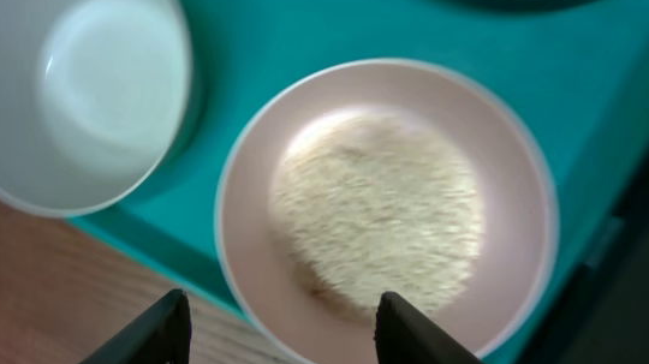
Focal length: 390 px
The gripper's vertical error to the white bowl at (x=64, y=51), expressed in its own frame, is 4.3cm up.
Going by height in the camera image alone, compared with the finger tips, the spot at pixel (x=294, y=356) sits lower.
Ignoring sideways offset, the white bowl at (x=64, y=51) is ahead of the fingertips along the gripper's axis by 14.0cm.
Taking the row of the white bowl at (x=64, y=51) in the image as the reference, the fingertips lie below it.
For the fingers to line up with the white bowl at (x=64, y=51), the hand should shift 11.6cm left.
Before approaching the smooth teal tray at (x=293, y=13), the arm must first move 0.5cm right and 6.1cm up.
